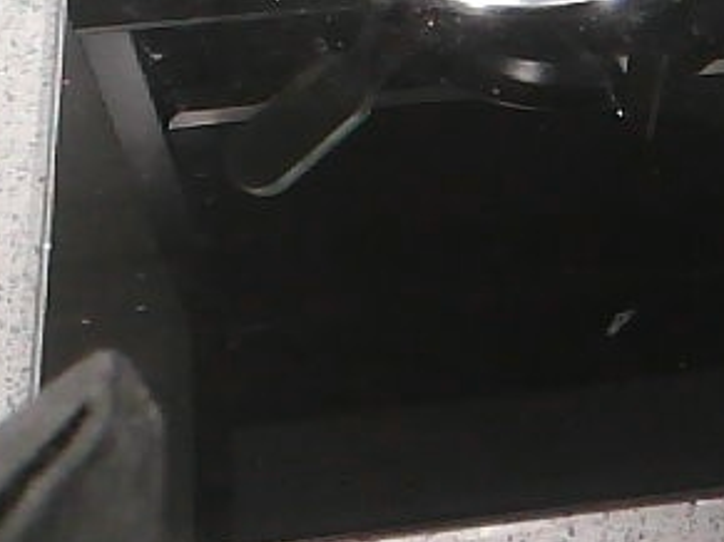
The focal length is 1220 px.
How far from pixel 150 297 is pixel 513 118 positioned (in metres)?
0.11

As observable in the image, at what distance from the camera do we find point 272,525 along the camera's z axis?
0.961 ft

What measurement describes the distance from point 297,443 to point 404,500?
3.0 cm

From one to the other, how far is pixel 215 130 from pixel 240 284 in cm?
5.1

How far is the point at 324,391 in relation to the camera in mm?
308

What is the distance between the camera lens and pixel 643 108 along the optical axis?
1.125 ft

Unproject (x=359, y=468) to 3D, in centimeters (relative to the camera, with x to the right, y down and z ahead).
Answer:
(0.0, 4.7, 29.8)

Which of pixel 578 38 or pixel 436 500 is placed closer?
pixel 436 500

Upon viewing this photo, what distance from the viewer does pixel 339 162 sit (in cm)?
34.1

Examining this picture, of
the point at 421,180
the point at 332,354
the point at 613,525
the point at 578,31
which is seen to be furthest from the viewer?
the point at 578,31

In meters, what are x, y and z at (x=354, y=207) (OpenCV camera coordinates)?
(-0.002, -0.017, 0.333)

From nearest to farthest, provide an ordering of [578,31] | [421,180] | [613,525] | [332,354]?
[613,525] → [332,354] → [421,180] → [578,31]

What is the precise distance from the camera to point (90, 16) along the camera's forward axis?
0.37 m

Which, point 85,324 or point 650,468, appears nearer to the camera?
point 650,468

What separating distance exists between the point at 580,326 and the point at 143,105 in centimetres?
14.1

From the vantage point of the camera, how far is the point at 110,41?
1.210 ft

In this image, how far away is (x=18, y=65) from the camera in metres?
0.37

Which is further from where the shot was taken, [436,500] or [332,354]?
[332,354]

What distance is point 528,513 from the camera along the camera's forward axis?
289 mm

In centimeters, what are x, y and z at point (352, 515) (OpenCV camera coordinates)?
(-0.2, 5.7, 29.2)

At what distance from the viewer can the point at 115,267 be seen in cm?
33.0

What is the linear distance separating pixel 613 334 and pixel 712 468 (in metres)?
0.04

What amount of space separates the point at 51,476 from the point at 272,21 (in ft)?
0.95
